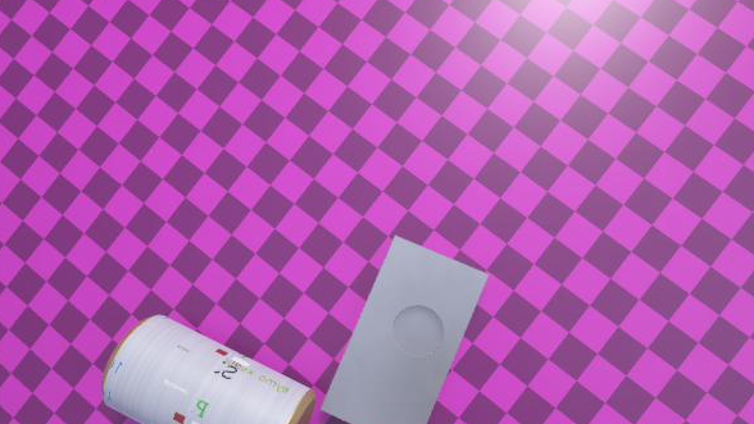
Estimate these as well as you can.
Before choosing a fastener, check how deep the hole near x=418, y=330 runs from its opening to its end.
About 0.2 inches
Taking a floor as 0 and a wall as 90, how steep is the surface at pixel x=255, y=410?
About 26 deg
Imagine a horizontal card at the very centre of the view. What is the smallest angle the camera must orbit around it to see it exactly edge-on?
About 79 deg
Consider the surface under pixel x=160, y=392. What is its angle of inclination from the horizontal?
About 2 deg
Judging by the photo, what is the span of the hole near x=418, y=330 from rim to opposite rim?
About 1.3 inches
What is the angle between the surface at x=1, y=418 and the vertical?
About 90 deg
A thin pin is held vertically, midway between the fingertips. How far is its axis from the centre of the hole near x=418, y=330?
About 2.1 inches
